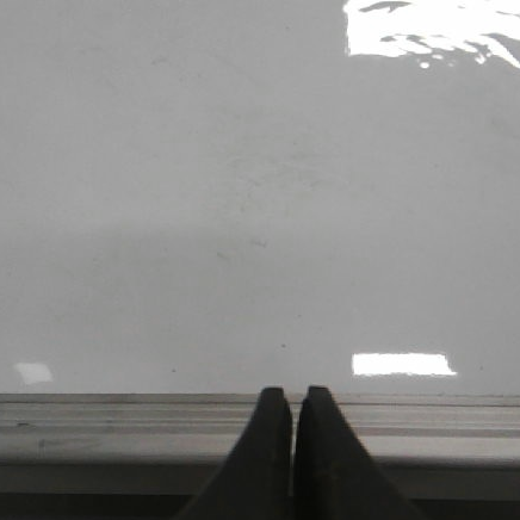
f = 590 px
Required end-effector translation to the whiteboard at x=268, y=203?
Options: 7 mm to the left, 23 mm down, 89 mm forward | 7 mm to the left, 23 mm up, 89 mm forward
7 mm to the left, 23 mm up, 89 mm forward
